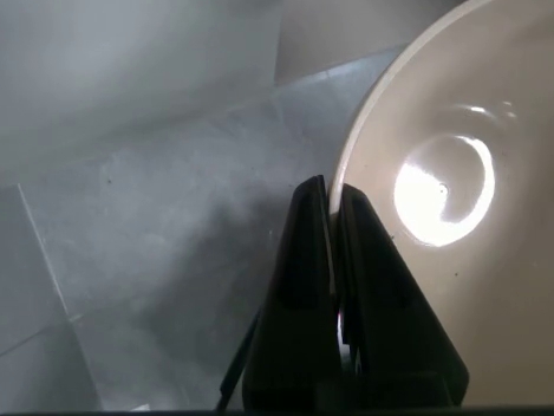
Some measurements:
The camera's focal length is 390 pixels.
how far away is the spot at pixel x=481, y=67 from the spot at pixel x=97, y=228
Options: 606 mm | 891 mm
606 mm
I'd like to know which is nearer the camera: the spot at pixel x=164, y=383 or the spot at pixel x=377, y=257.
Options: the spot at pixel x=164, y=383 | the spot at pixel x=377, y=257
the spot at pixel x=377, y=257
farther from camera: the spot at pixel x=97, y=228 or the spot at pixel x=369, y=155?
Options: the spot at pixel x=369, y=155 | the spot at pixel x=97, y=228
the spot at pixel x=97, y=228
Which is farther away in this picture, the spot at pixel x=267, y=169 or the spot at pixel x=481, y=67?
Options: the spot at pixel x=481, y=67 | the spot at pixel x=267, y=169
the spot at pixel x=267, y=169
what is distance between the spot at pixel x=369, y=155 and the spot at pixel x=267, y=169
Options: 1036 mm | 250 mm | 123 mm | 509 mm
509 mm
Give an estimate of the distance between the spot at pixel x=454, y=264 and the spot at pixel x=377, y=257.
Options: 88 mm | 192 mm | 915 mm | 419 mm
88 mm
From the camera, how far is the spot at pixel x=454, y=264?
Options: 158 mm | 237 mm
158 mm
